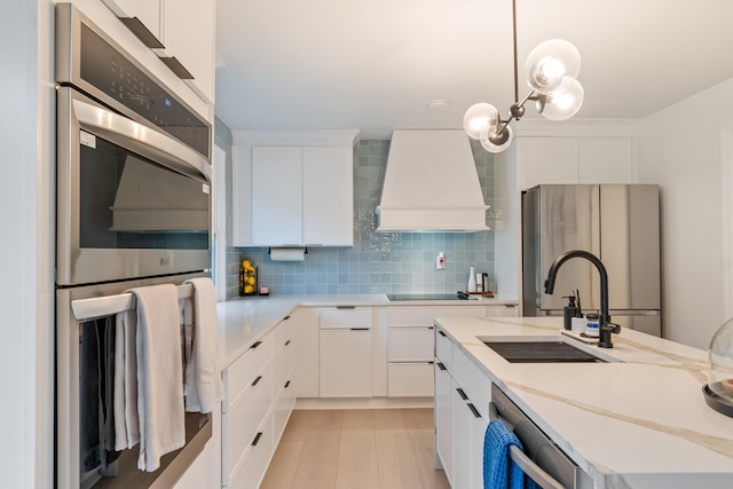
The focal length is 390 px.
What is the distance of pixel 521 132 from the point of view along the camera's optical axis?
10.9 feet

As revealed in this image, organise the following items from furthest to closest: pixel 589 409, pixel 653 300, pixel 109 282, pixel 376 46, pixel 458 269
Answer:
pixel 458 269 → pixel 653 300 → pixel 376 46 → pixel 589 409 → pixel 109 282

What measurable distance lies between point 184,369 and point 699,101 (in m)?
3.52

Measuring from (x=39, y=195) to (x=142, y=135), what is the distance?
0.26 metres

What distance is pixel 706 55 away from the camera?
2.21 m

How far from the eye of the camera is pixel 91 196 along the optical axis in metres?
0.71

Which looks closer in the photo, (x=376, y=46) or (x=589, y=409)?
(x=589, y=409)

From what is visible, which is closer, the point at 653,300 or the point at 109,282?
the point at 109,282

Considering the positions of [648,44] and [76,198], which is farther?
[648,44]

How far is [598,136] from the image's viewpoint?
131 inches

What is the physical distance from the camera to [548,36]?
2.02 metres

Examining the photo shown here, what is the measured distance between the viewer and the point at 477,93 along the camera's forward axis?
2711mm

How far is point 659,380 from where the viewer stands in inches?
44.5

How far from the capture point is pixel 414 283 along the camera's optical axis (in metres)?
3.85

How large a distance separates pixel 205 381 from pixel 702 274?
328 centimetres

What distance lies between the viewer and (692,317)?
284 cm

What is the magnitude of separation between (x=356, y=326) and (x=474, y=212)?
142 centimetres

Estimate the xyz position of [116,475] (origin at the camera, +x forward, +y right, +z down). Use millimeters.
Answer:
(801, -509, 470)

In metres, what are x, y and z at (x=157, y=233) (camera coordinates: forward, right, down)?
(0.94, -0.50, -0.03)

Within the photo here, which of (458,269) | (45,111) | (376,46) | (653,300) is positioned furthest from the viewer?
(458,269)

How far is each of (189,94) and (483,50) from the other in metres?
1.61

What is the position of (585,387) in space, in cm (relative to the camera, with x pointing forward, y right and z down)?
(107, 59, 39)

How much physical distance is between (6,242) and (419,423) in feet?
9.55
